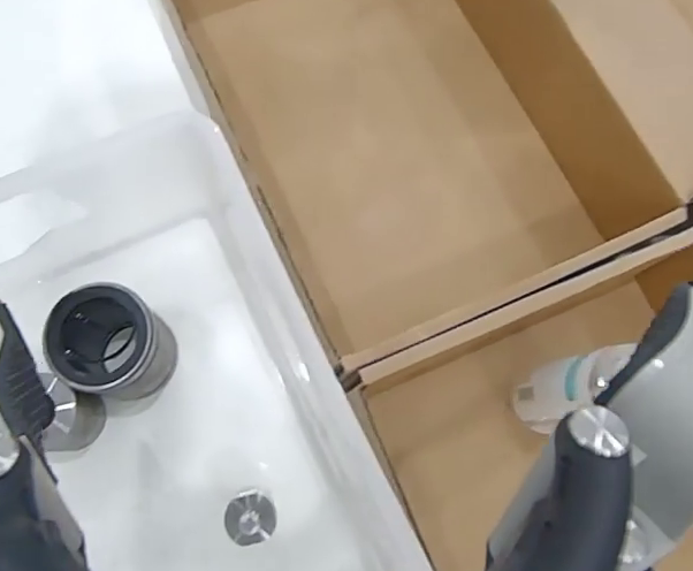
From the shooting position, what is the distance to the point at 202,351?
0.33 m

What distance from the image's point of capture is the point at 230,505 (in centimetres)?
30.8

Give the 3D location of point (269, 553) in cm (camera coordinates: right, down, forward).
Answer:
(-4.3, 14.7, 30.4)

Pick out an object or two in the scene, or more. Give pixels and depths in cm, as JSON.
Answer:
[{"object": "black bearing", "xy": [109, 336], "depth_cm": 27.3}, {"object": "small disc", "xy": [251, 519], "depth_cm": 30.7}]

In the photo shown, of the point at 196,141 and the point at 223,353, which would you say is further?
the point at 223,353

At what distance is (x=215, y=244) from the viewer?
344 millimetres

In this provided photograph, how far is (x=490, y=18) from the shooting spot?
0.38 metres

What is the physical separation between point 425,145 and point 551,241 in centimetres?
10.5

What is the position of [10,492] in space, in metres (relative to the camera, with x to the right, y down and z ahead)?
(-0.049, 0.030, 0.077)

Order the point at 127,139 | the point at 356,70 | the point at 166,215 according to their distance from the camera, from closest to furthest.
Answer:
the point at 127,139 → the point at 166,215 → the point at 356,70

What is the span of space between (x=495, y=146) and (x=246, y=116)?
171mm

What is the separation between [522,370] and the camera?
34.1cm

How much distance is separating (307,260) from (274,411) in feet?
0.31

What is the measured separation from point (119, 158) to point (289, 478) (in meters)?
0.20

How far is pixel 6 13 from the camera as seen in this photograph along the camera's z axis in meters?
0.37

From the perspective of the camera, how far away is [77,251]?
333 mm

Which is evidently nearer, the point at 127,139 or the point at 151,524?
the point at 127,139

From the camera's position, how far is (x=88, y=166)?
10.09 inches
